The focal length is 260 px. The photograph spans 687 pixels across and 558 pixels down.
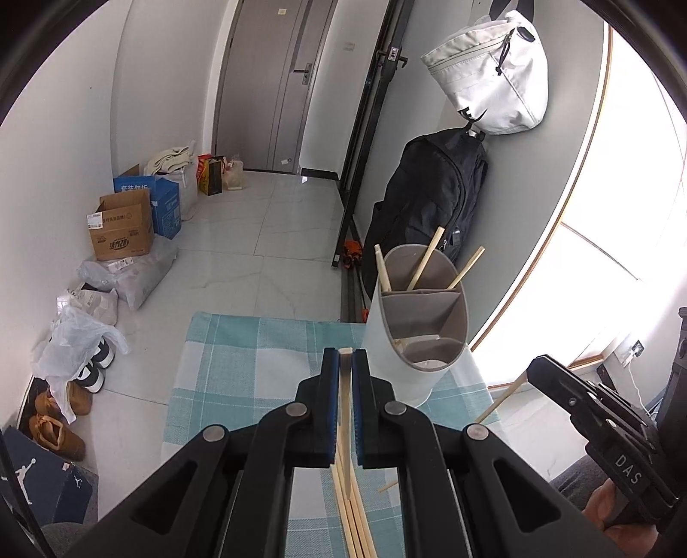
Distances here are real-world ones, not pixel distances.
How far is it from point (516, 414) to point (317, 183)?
2.221m

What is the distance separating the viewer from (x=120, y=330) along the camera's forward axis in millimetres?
691

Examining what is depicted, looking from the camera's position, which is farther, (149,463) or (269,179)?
(269,179)

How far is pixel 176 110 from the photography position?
3.897 ft

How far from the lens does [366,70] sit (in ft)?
5.407

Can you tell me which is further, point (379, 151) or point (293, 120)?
point (293, 120)

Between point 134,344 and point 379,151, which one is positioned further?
point 379,151

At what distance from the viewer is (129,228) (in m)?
0.740

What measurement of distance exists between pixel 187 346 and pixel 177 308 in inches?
26.64

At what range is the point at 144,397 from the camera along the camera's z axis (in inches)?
22.41

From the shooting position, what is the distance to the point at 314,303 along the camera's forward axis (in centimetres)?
105.2

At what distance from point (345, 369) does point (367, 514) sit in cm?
21.1

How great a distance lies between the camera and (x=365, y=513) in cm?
20.1

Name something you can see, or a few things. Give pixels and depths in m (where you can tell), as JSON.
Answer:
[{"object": "white utensil holder", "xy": [399, 365], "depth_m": 0.246}, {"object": "black backpack", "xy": [433, 206], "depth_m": 0.461}, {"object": "teal checked cloth", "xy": [240, 365], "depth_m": 0.311}, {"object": "bright window", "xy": [622, 215]}, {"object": "white bag", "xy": [493, 73]}, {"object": "grey door", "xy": [265, 86], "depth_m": 1.693}]

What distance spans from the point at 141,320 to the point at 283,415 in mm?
985

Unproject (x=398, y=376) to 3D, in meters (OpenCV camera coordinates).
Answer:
(0.057, 0.085, 0.257)

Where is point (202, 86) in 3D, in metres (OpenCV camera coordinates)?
(-1.138, -1.676, 1.424)

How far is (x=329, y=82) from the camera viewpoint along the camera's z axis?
1729 mm
